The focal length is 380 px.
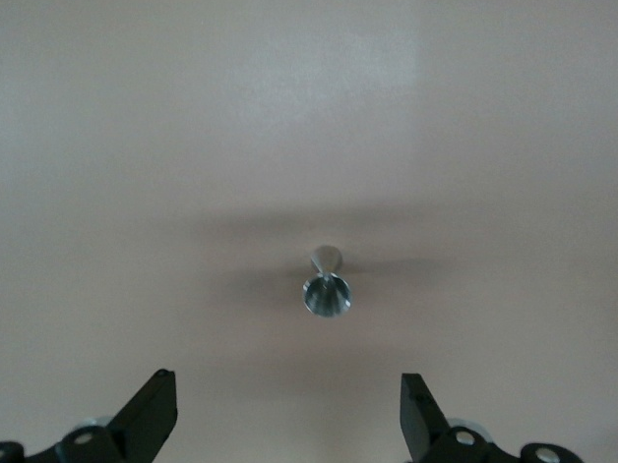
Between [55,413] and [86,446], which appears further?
[55,413]

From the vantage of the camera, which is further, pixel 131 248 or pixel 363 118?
pixel 131 248

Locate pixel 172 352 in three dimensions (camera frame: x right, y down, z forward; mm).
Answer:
(-191, 170, 533)

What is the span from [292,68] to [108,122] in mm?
229

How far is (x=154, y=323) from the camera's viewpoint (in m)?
0.522

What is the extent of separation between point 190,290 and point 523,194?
0.444 m

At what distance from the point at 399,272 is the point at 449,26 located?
0.297m

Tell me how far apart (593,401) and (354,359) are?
0.357 meters

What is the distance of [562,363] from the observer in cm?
52.7

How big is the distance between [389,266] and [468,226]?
0.113 metres

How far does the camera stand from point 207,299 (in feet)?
1.678

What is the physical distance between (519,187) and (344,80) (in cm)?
25.1

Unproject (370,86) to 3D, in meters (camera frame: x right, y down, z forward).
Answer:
(0.071, -0.168, 0.441)

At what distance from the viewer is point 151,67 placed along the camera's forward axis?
0.440 m

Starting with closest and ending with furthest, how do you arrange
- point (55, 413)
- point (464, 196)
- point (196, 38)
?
1. point (196, 38)
2. point (464, 196)
3. point (55, 413)

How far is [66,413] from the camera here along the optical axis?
560 millimetres

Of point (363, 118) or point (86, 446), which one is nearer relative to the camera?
point (86, 446)

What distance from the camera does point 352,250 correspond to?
0.491 metres

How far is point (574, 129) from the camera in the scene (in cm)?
44.7

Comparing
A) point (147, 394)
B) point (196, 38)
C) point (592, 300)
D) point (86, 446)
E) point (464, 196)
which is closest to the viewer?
point (86, 446)

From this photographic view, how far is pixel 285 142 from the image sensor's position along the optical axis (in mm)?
458

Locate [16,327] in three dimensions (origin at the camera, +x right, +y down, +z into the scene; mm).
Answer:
(-405, 133, 527)

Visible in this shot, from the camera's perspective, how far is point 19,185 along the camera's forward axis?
0.477 metres
